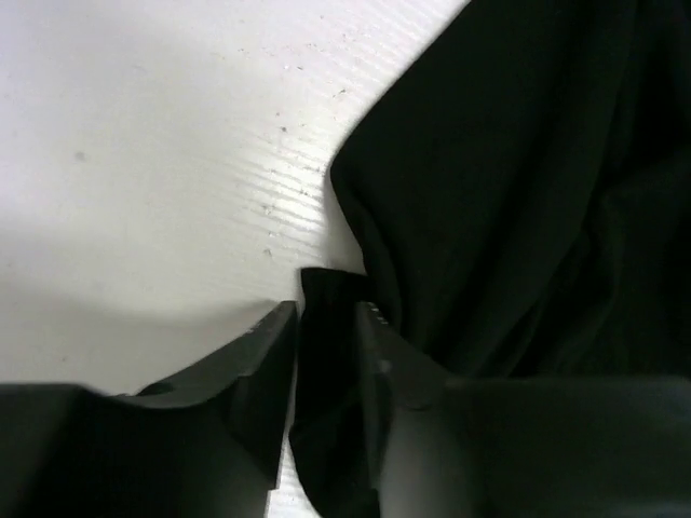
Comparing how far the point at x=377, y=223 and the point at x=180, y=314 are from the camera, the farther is the point at x=377, y=223.
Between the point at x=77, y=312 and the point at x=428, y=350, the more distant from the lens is the point at x=428, y=350.
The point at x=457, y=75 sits 17.6 centimeters from the camera.
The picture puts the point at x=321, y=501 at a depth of 16.5 centimeters.
